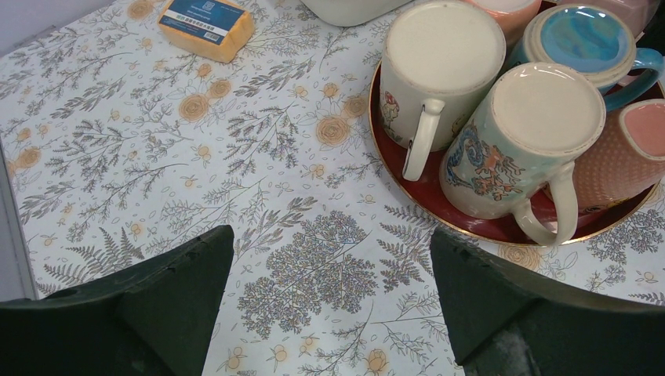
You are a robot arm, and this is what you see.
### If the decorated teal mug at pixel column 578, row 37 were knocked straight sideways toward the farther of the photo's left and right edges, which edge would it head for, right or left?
left

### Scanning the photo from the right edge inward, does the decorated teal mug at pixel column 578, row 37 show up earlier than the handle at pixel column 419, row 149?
yes

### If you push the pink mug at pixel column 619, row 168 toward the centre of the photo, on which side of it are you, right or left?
right

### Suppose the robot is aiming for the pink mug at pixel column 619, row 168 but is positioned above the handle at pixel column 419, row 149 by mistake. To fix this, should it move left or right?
right

